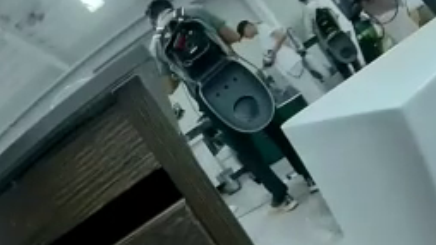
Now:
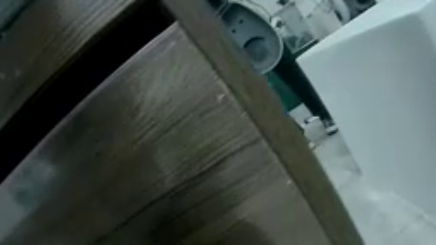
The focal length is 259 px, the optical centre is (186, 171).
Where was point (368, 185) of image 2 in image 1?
out of view
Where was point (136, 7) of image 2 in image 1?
[148, 180]
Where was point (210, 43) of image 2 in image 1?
[214, 219]
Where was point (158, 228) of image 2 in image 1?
out of view
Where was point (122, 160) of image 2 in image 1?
out of view
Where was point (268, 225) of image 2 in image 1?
out of view
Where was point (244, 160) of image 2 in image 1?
out of view
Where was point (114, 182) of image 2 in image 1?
out of view
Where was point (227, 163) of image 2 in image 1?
out of view
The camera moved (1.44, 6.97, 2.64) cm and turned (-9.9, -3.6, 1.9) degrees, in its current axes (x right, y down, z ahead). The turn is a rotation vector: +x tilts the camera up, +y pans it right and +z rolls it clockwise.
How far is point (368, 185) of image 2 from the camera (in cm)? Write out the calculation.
Same point in image 1: out of view, so can't triangulate
Depth ≈ 91.1 cm
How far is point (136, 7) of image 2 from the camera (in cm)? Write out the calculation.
Same point in image 1: (148, 180)
Lens distortion: too large to triangulate
Depth ≈ 12.8 cm
